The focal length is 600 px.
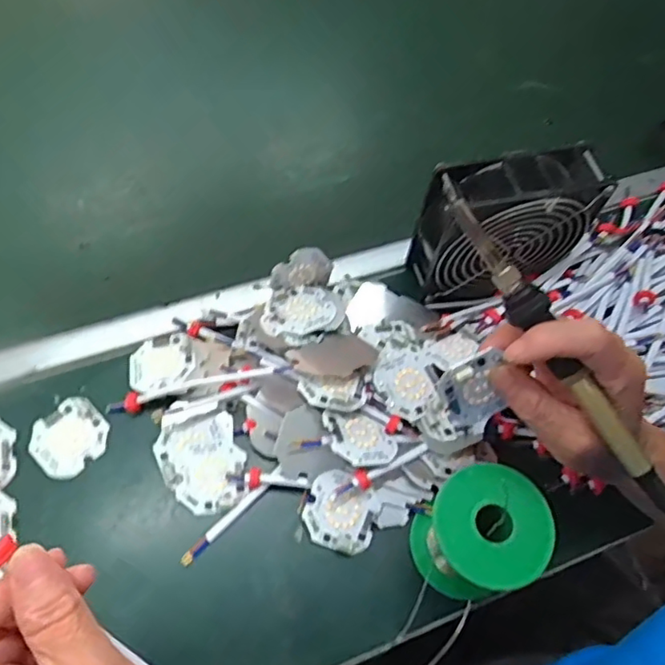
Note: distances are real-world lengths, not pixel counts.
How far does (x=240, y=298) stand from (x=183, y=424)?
11.2cm

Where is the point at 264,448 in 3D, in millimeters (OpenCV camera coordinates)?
(-46, 79, 406)

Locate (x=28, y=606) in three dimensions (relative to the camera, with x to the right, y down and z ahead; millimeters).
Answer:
(-113, 101, 221)

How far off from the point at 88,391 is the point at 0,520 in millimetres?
98

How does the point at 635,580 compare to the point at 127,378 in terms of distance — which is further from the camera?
the point at 635,580

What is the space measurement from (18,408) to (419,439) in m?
0.279

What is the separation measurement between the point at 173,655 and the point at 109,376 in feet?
0.624

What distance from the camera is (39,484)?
0.395m

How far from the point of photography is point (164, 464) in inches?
15.78

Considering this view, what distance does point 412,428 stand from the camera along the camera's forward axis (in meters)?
0.413

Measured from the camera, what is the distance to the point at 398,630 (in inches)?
14.66

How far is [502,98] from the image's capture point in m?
0.712

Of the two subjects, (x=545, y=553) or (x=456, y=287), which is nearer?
(x=545, y=553)

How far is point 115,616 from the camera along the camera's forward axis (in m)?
0.359

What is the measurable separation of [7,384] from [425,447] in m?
0.296

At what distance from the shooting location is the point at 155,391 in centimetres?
41.8

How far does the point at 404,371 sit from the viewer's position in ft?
1.376

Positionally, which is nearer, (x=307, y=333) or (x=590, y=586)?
(x=307, y=333)

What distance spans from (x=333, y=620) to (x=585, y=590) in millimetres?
280

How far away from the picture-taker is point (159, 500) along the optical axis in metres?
0.392

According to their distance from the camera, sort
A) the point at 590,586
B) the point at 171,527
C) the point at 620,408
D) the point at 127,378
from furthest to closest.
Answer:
the point at 590,586, the point at 127,378, the point at 171,527, the point at 620,408

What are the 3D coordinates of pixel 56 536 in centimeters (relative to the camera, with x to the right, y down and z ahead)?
(-17.4, 12.9, 37.8)

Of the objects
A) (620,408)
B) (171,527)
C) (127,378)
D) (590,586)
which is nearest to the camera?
(620,408)
